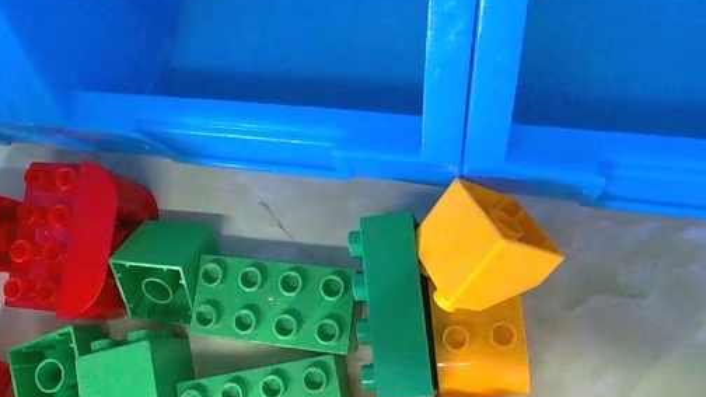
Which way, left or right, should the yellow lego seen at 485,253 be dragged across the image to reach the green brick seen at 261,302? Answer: left
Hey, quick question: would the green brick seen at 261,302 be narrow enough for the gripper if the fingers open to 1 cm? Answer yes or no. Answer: no
